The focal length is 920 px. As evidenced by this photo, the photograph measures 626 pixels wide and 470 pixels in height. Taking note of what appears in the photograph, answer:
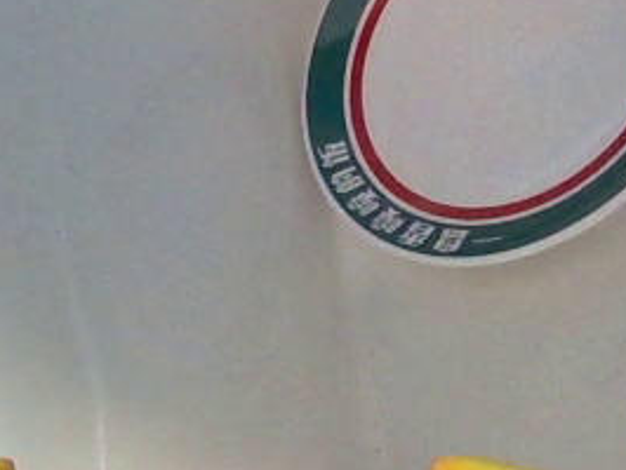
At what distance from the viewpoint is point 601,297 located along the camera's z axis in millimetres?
324

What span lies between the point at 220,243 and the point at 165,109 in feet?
0.18

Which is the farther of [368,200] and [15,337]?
[368,200]

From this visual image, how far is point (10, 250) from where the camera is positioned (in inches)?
10.81

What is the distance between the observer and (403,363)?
36.8 centimetres

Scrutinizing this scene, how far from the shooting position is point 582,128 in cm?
33.5

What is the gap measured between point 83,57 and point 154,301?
3.69 inches

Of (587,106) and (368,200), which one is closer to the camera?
(587,106)

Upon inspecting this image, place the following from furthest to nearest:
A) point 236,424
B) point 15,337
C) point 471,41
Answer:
point 471,41 > point 236,424 > point 15,337

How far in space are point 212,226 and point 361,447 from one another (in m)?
0.10

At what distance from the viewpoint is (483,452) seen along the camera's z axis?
336 millimetres

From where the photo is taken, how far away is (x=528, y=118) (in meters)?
0.35

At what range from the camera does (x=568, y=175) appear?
1.092ft

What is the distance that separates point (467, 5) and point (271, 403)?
17.7cm

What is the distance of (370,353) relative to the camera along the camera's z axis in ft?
1.24

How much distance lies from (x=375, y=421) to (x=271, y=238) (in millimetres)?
82

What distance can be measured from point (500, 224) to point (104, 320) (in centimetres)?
14.5

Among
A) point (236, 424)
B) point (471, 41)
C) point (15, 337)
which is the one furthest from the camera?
point (471, 41)

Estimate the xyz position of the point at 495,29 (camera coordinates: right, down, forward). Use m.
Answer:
(0.071, -0.081, 0.367)

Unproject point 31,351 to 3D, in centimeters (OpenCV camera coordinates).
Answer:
(-8.3, 3.4, 26.8)

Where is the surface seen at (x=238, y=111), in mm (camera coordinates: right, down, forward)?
(-32, -52, 386)

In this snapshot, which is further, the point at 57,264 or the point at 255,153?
the point at 255,153

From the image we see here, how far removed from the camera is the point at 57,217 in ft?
0.96
